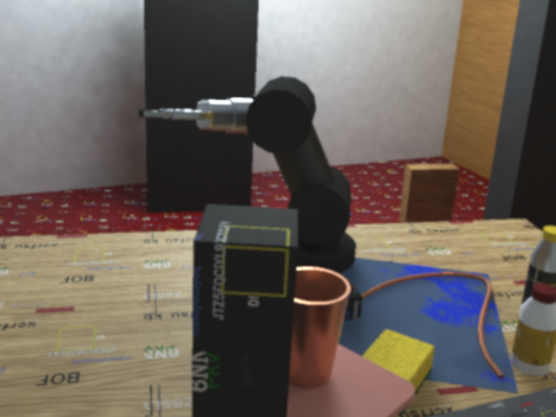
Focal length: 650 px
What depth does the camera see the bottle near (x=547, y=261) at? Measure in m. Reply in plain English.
Depth: 0.935 meters.
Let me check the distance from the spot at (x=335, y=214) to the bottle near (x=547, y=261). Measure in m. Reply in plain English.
About 0.319 meters.
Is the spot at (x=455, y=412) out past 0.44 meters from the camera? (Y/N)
Y
